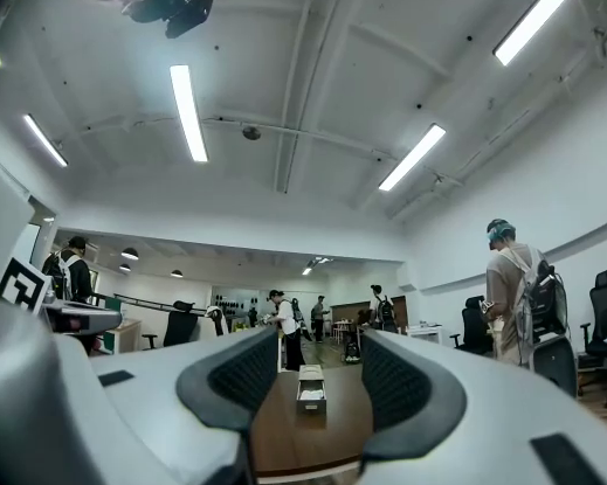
how far away is the distant box located at (310, 392) from the camera in this shot
Round it. Tell me briefly.
0.6 meters from the camera.
How far is the spot at (474, 257) from where the picture was taken? Round it. Tell me briefly.
Around 2.1 meters.
how far away is the spot at (241, 209) from the camera in this shot
Round it. Tell me briefly.
The depth is 3.2 meters.
Who's farther from the camera here, the spot at (271, 84) or the spot at (370, 242)? Tell me briefly.
That would be the spot at (370, 242).
How far away from the viewer does the spot at (253, 182) sit? Round it. Tell me briefly.
Maybe 3.4 meters.
What is the distance between the distant box located at (310, 392) and the spot at (474, 257), measured point to point? Round it. Tell me briefly.
3.1 meters
Distance, the spot at (241, 209) to the spot at (370, 242)? Round it. Tell me briefly.
2.6 meters or so.
Can you estimate how far the spot at (271, 84) is from the spot at (253, 182)? Round it. Tell me briefly.
Close to 1.9 meters.
